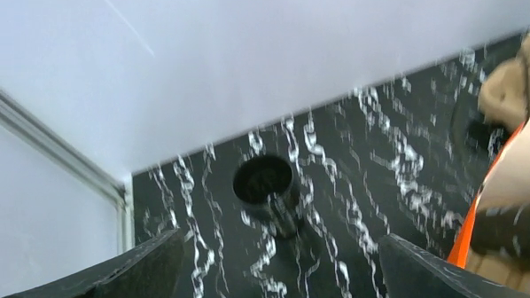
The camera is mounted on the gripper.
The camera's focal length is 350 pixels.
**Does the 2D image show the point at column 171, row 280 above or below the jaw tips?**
Below.

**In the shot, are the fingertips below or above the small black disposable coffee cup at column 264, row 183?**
Below.

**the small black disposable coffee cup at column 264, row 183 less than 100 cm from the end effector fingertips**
Yes.

